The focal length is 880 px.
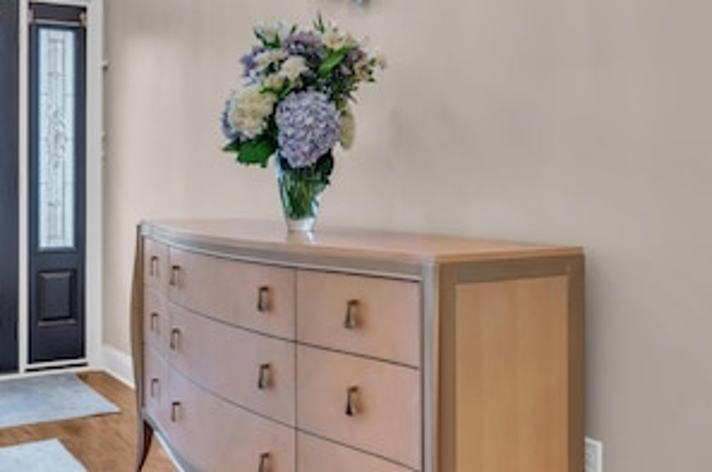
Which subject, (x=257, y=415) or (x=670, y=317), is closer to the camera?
(x=670, y=317)

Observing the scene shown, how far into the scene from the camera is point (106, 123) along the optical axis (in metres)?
5.08

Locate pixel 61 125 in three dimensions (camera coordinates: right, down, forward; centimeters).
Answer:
(-172, -64, 504)

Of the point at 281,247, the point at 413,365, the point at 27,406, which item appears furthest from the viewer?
the point at 27,406

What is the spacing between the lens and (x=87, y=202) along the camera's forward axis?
16.8ft

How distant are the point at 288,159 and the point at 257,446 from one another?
79 centimetres

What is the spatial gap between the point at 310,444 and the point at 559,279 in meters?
0.72

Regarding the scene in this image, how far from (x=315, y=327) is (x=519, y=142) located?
70 cm

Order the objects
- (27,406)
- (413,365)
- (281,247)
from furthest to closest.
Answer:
(27,406)
(281,247)
(413,365)

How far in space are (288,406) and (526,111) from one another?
958mm

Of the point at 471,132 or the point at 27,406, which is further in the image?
the point at 27,406

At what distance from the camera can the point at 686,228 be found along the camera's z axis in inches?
74.3

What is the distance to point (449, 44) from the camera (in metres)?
2.49

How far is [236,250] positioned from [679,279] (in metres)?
1.16

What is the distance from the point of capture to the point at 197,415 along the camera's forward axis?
271cm

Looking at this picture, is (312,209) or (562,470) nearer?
(562,470)

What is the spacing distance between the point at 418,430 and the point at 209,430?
3.15 ft

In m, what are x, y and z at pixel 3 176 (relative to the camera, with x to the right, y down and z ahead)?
(-1.99, -0.34, 4.86)

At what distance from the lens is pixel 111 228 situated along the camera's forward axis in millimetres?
5064

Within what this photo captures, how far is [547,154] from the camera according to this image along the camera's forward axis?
7.18 ft

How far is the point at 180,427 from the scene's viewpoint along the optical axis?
9.30 feet

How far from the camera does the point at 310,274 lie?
85.4 inches

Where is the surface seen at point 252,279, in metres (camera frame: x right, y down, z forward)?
(-0.28, 0.12, 2.39)
